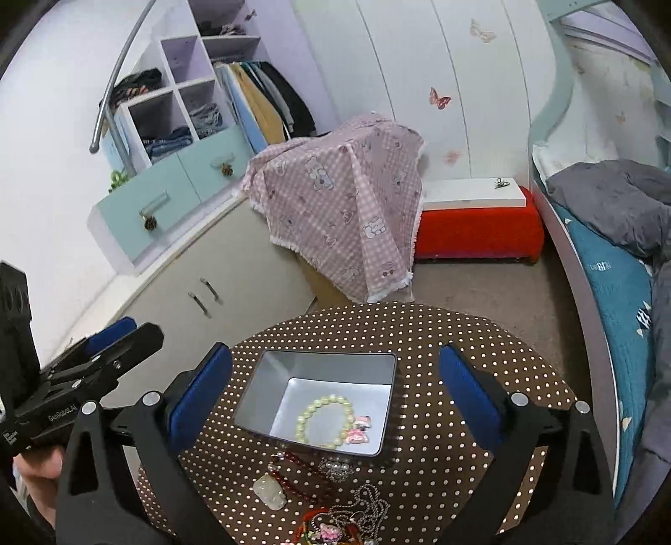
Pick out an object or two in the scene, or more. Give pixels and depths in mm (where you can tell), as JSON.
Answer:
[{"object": "white pendant", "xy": [271, 491], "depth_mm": 182}, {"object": "silver chain", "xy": [369, 507]}, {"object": "pink charm", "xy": [360, 434], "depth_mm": 215}, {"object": "pale green bead bracelet", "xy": [323, 419]}, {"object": "open grey tin", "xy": [260, 390], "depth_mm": 243}]

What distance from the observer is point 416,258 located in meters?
1.466

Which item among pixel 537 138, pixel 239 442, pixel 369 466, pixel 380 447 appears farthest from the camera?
pixel 537 138

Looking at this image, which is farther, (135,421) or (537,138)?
(537,138)

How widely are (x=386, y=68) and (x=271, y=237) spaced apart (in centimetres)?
108.2

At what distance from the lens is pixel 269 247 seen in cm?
108.2

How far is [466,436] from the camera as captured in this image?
0.180 meters

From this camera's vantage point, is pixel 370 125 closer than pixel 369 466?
No

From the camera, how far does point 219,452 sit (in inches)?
9.20

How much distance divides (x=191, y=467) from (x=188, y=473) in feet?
0.033

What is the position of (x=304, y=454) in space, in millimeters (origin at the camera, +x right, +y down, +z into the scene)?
(-30, 183, 215)

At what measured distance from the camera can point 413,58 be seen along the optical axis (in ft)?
3.111

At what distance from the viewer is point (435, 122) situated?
45.65 inches

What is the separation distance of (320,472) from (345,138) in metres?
0.979

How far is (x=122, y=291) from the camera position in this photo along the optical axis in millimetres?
640

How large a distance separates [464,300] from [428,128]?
3.064 ft

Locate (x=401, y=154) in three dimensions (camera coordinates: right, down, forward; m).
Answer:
(0.311, -0.547, 1.079)

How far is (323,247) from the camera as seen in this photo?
1056 millimetres
